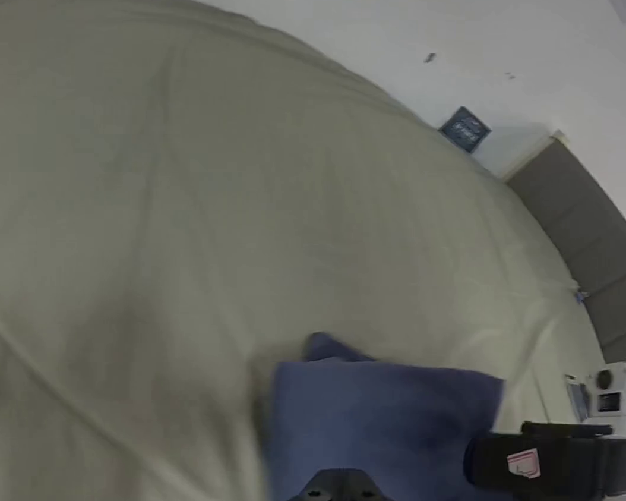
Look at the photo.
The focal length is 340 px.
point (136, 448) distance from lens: 14 centimeters
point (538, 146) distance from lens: 116 centimeters
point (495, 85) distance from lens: 105 centimeters
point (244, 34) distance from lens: 66 centimeters
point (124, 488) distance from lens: 12 centimeters
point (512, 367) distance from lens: 40 centimeters
